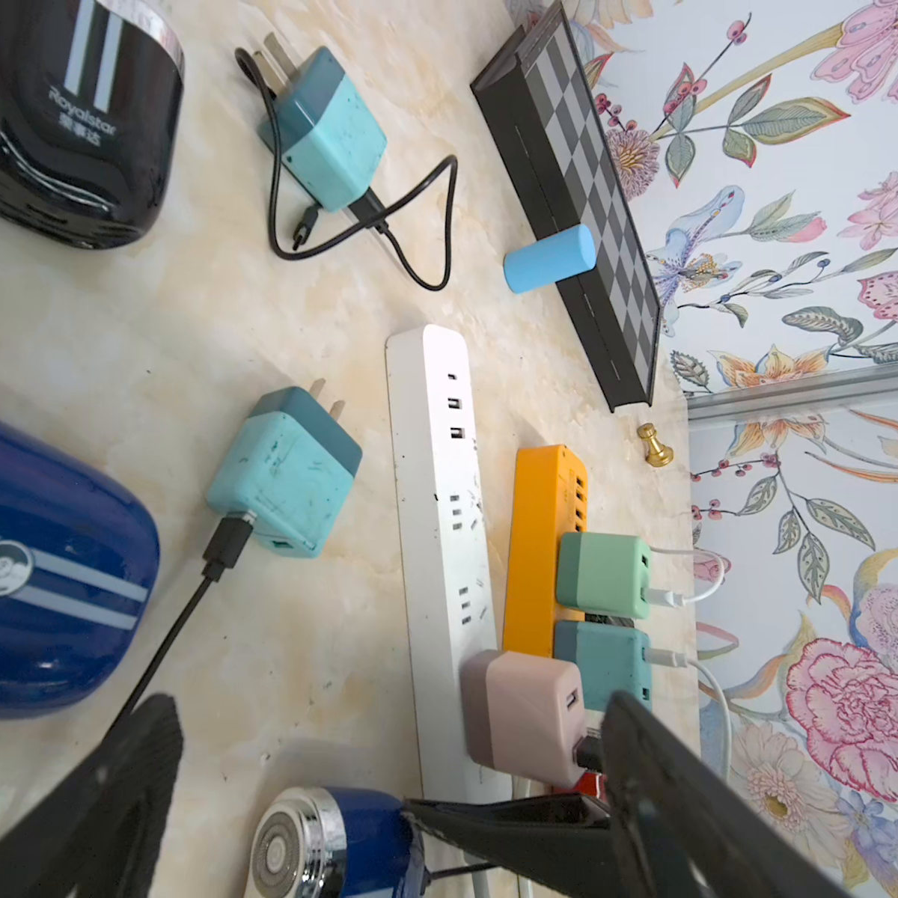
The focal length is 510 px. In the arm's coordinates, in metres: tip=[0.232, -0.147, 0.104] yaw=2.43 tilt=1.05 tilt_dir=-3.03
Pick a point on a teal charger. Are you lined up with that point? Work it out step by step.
Teal charger: pixel (292, 459)
Where the gripper would land if lowered vertically: (160, 662)
Offset right in the picture ~ 0.027 m
Offset up in the picture ~ 0.059 m
Picture right, in the arm's axes = (cos(yaw), sin(yaw)) = (cos(2.43), sin(2.43)) = (-0.757, 0.653)
Picture up, in the arm's axes = (-sin(yaw), cos(yaw)) = (-0.653, -0.757)
Move = offset right * picture right + offset up * picture up = 0.027 * (-0.757, 0.653) + 0.059 * (-0.653, -0.757) = (-0.059, -0.027) m
Goal = tip + move = (0.232, -0.147) + (-0.059, -0.027) = (0.173, -0.174) m
Length of the move = sqrt((-0.059)**2 + (-0.027)**2) = 0.065 m
Lined up (within 0.02 m)? 0.065 >= 0.02, so no
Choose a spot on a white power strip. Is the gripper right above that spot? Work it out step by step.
White power strip: pixel (426, 357)
Where the gripper would land if lowered vertically: (160, 662)
Offset right in the picture ~ 0.104 m
Offset up in the picture ~ 0.116 m
Picture right, in the arm's axes = (cos(yaw), sin(yaw)) = (cos(2.43), sin(2.43)) = (-0.757, 0.653)
Picture up, in the arm's axes = (-sin(yaw), cos(yaw)) = (-0.653, -0.757)
Move = offset right * picture right + offset up * picture up = 0.104 * (-0.757, 0.653) + 0.116 * (-0.653, -0.757) = (-0.154, -0.020) m
Goal = tip + move = (0.232, -0.147) + (-0.154, -0.020) = (0.078, -0.167) m
Length of the move = sqrt((-0.154)**2 + (-0.020)**2) = 0.155 m
Lined up (within 0.02 m)? 0.155 >= 0.02, so no
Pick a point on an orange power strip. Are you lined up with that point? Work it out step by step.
Orange power strip: pixel (551, 506)
Where the gripper would land if lowered vertically: (160, 662)
Offset right in the picture ~ 0.230 m
Offset up in the picture ~ 0.058 m
Picture right, in the arm's axes = (cos(yaw), sin(yaw)) = (cos(2.43), sin(2.43)) = (-0.757, 0.653)
Picture up, in the arm's axes = (-sin(yaw), cos(yaw)) = (-0.653, -0.757)
Move = offset right * picture right + offset up * picture up = 0.230 * (-0.757, 0.653) + 0.058 * (-0.653, -0.757) = (-0.212, 0.106) m
Goal = tip + move = (0.232, -0.147) + (-0.212, 0.106) = (0.020, -0.041) m
Length of the move = sqrt((-0.212)**2 + 0.106**2) = 0.237 m
Lined up (within 0.02 m)? 0.237 >= 0.02, so no
